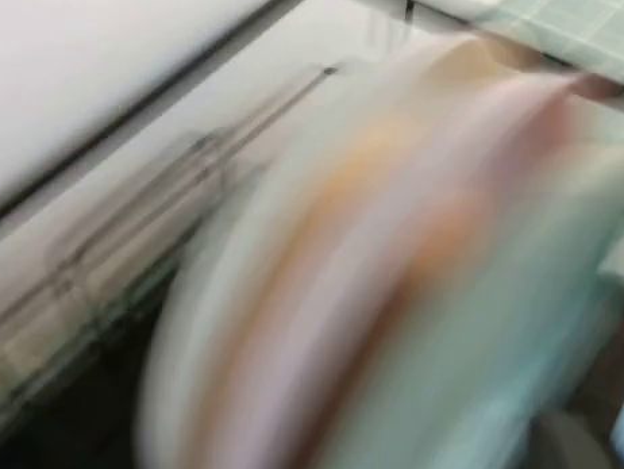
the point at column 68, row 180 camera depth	375 millimetres.
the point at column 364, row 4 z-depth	479 millimetres.
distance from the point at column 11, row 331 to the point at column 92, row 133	104 millimetres.
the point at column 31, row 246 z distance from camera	379 millimetres.
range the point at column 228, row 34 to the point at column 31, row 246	139 millimetres.
